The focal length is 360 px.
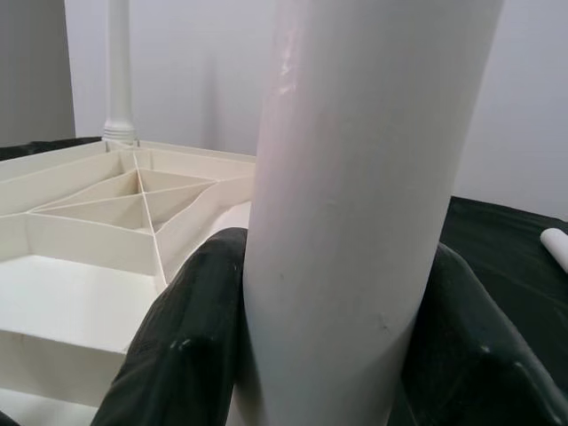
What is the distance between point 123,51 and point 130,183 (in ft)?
0.567

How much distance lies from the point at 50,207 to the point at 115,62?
23.8 cm

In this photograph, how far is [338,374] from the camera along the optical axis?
6.2 cm

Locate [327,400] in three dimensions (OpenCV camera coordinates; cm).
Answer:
(0.8, 3.5, 6.4)

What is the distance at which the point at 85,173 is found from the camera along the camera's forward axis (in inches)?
15.70

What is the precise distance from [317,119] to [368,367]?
0.044 meters

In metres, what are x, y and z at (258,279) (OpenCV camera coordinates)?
(-0.004, 0.012, 0.063)

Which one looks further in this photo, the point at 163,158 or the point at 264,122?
the point at 163,158

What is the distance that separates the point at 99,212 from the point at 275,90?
0.282 metres

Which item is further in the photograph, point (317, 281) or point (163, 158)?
point (163, 158)

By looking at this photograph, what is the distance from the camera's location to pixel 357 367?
62 mm

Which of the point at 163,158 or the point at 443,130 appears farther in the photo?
the point at 163,158

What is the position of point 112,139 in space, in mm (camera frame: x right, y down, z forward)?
(-222, -89, 460)

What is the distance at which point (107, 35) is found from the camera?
42.3cm

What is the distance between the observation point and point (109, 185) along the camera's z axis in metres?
0.357

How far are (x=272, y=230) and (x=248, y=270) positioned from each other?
0.010 m

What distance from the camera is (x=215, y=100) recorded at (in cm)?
66.7

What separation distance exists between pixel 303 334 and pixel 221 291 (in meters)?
0.016

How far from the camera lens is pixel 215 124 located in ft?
2.240

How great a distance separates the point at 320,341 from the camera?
60 millimetres

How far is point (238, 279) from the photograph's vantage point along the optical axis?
0.067 m
